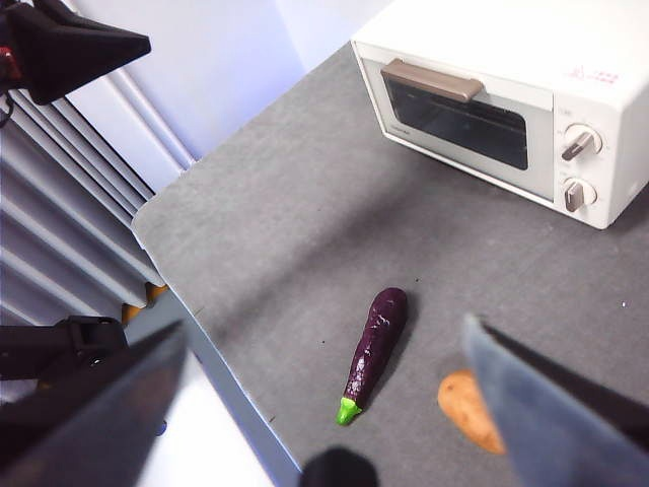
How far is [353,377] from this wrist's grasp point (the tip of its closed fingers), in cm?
39.9

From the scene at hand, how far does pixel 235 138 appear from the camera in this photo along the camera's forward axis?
92.6 centimetres

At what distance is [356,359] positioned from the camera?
20.46 inches

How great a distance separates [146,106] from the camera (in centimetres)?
143.6

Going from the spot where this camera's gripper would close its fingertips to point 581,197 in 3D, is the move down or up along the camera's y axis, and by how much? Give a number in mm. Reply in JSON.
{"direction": "up", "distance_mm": 73}

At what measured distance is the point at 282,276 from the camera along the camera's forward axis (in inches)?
26.39

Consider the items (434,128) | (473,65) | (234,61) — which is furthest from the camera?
(234,61)

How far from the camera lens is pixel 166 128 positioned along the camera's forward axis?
1486 millimetres

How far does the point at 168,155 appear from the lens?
1.54m

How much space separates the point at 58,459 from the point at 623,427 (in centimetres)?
9.5

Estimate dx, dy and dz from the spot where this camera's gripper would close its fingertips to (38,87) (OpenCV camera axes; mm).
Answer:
(-200, -130, 177)

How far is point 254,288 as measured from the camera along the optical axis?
26.60 inches

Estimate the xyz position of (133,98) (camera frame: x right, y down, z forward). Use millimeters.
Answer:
(-613, -439, 1414)

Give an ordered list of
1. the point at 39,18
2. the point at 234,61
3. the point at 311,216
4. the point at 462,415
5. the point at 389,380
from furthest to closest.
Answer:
the point at 234,61 > the point at 311,216 > the point at 389,380 > the point at 462,415 > the point at 39,18

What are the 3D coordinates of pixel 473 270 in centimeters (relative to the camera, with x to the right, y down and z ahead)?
(17.4, 3.6, 56.8)

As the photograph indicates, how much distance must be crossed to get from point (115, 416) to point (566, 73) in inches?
18.18

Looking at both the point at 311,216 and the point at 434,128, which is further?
the point at 311,216

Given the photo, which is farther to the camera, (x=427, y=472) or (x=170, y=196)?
(x=170, y=196)

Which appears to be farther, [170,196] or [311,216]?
[170,196]

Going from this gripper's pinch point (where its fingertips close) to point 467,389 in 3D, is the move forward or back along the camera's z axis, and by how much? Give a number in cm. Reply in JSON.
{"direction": "forward", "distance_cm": 30.2}

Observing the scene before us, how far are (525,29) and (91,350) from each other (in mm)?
597

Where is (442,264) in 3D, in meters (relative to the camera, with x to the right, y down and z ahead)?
(0.142, 0.029, 0.589)

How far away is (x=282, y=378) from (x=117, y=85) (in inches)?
46.55

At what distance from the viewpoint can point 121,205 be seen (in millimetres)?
1582

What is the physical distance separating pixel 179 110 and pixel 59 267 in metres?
0.67

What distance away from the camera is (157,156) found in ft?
5.05

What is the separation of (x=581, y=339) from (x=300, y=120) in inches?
24.39
